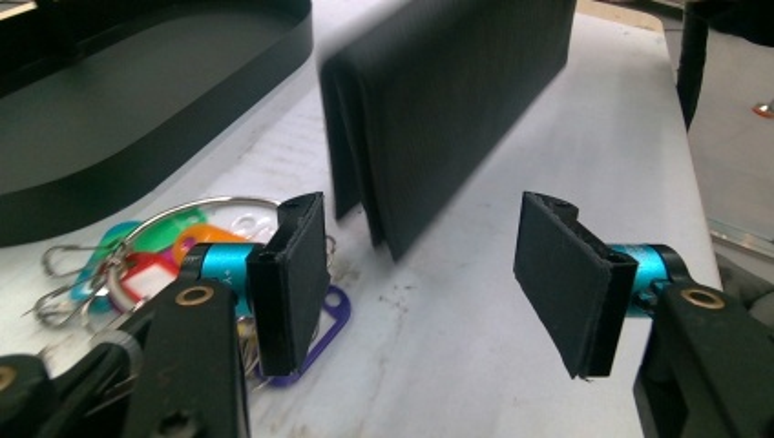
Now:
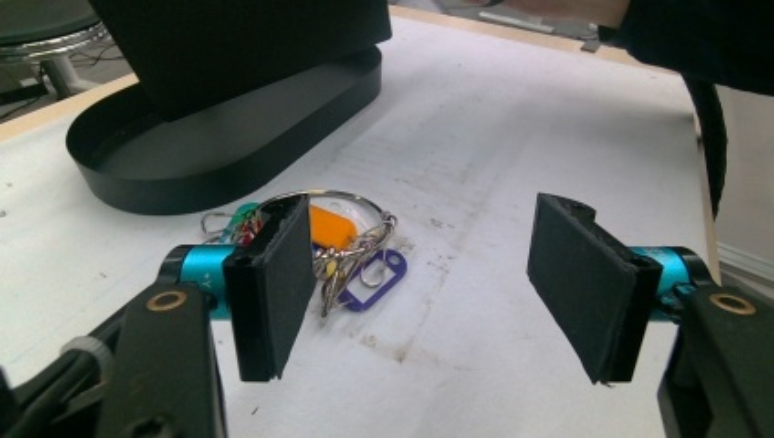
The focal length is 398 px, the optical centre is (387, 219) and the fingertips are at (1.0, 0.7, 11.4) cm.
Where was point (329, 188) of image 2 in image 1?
[240, 194]
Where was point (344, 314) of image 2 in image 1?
[262, 395]
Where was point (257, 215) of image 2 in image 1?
[129, 248]
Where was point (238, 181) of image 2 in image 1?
[114, 185]
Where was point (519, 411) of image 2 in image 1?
out of view
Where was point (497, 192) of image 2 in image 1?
[464, 187]
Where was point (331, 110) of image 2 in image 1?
[251, 75]
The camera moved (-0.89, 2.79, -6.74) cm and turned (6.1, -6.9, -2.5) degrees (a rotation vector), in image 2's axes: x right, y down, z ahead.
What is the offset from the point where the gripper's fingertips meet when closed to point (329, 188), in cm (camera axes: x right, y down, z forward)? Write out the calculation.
Same point in image 1: (240, 194)
Lens distortion: small
Corrected for the turn = (240, 194) rotated by (-6.1, 6.9, 2.5) degrees = (293, 231)
Parallax in y = 231 - 188 = 43 px
Pixels from centre = 231 - 219 = 12 px
Depth = (focal length * move down - pixels from centre * move ahead) / parallax = (398 * 2.79 - 12 * (-6.74)) / 43 = (1110.42 - (-80.88)) / 43 = 1191.3 / 43 = 27.7 cm
Right of the camera = (x - centre x) * depth / focal length = (329 - 387) * 27.7 / 398 = -4.0 cm
Down from the camera = (y - centre y) * depth / focal length = (188 - 219) * 27.7 / 398 = -2.2 cm
From the fingertips = (right, down, depth) - fingertips = (-4.0, -2.2, 27.7) - (1.0, 0.7, 11.4) = (-5.0, -2.9, 16.3) cm
Between the fingers? no
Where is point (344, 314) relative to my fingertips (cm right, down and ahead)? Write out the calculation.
Same point in image 1: (262, 395)
Lens distortion: small
Corrected for the turn = (262, 395) rotated by (-6.1, 6.9, 2.5) degrees = (299, 437)
Parallax in y = 437 - 314 = 123 px
Pixels from centre = 437 - 219 = 218 px
Depth = (focal length * move down - pixels from centre * move ahead) / parallax = (398 * 2.79 - 218 * (-6.74)) / 123 = (1110.42 - (-1469.32)) / 123 = 2579.74 / 123 = 21.0 cm
Right of the camera = (x - centre x) * depth / focal length = (344 - 387) * 21.0 / 398 = -2.3 cm
Down from the camera = (y - centre y) * depth / focal length = (314 - 219) * 21.0 / 398 = 5.0 cm
From the fingertips = (right, down, depth) - fingertips = (-2.3, 5.0, 21.0) - (1.0, 0.7, 11.4) = (-3.3, 4.3, 9.6) cm
Between the fingers? no
